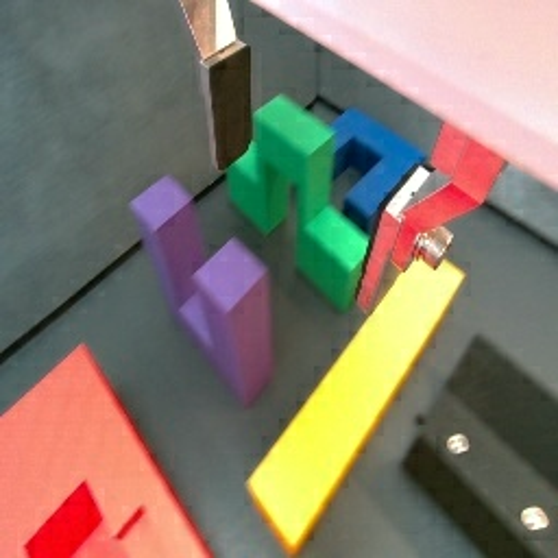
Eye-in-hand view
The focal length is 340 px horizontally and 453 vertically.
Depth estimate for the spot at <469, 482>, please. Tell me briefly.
Close to 18.7 centimeters.
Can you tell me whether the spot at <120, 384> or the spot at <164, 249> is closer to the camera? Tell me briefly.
The spot at <164, 249>, it seems.
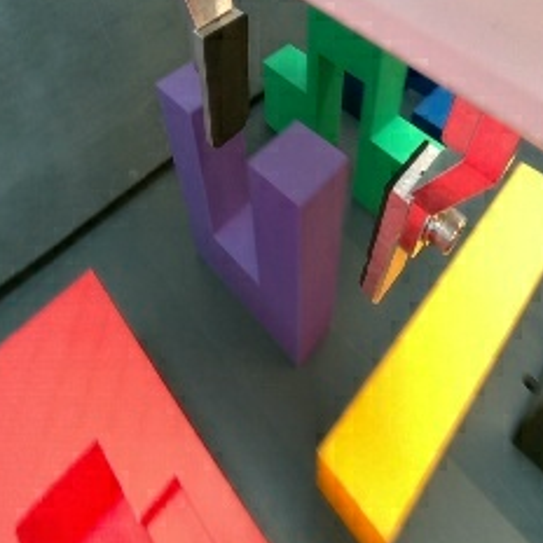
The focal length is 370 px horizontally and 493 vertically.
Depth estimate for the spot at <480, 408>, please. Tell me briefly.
Close to 20.0 centimeters.
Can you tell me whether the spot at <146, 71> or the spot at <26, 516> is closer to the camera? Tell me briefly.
The spot at <26, 516>, it seems.
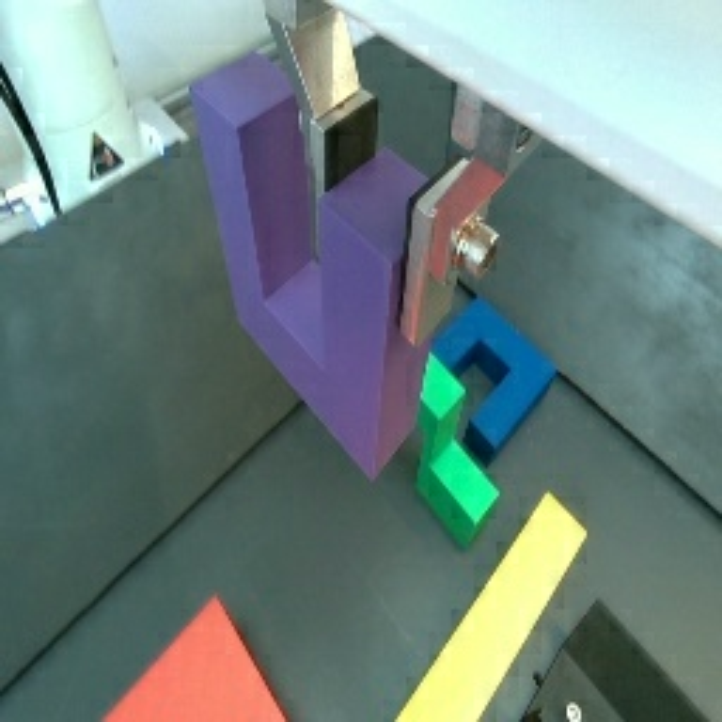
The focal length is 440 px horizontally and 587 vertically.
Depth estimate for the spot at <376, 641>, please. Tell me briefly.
Close to 34.4 centimeters.
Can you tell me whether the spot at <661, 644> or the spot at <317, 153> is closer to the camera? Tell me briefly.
The spot at <317, 153>, it seems.
